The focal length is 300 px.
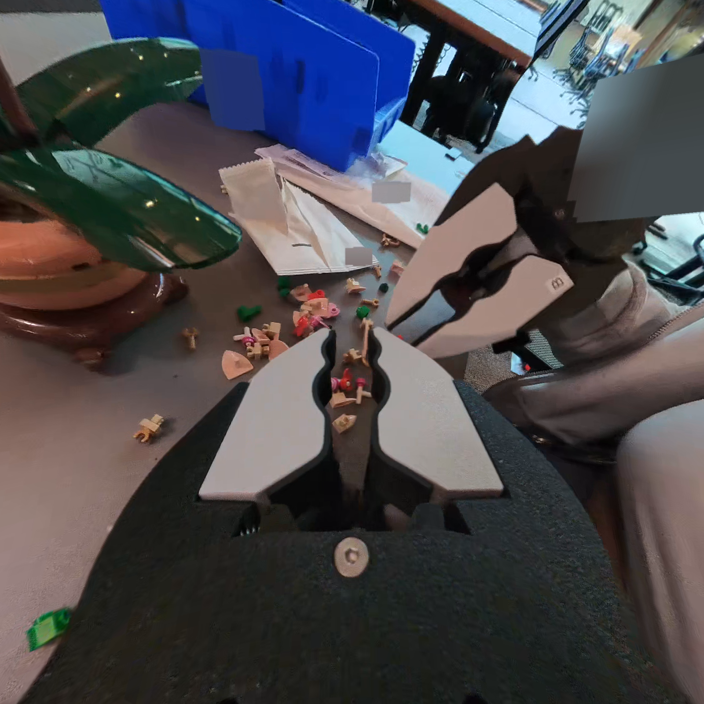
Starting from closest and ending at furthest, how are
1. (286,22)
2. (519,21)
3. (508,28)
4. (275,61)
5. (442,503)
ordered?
(442,503), (286,22), (275,61), (508,28), (519,21)

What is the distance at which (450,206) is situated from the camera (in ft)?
0.48

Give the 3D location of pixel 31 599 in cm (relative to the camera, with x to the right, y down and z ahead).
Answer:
(-11.6, 9.0, 10.7)

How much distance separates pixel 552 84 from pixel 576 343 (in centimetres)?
641.6

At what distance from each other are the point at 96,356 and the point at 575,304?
240 mm

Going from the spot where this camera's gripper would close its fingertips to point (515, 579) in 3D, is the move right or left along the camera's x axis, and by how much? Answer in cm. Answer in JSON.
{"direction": "right", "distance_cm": 2.6}

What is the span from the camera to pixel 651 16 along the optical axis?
12.833 ft

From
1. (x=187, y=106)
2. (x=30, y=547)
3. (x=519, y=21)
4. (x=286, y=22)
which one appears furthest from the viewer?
(x=519, y=21)

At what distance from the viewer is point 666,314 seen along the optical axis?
25.2 centimetres

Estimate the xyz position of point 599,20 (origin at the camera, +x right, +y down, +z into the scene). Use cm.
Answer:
(345.1, -462.8, 412.1)

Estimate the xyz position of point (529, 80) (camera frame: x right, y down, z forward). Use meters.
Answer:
(2.620, -4.018, 4.365)

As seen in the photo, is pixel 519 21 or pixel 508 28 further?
pixel 519 21

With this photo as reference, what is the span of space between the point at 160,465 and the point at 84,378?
12.1cm

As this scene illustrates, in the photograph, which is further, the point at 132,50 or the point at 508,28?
the point at 508,28

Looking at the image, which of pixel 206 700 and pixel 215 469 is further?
pixel 215 469

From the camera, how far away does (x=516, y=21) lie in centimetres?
164.6

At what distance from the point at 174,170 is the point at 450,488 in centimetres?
32.0

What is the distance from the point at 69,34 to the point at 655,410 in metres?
0.69

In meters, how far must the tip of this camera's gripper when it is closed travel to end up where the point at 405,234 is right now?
0.20

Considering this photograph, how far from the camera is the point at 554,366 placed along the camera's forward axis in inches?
14.80

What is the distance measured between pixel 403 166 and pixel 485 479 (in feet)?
1.42

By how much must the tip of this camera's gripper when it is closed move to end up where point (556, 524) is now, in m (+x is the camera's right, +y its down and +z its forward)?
(0.039, 0.042, -0.087)

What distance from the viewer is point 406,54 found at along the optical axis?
1.271 feet

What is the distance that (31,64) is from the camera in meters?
0.27

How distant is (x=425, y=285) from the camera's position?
143 mm

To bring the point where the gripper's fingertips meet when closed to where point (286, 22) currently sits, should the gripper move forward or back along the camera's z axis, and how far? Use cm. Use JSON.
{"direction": "forward", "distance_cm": 10.4}

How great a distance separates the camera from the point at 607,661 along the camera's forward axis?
39 millimetres
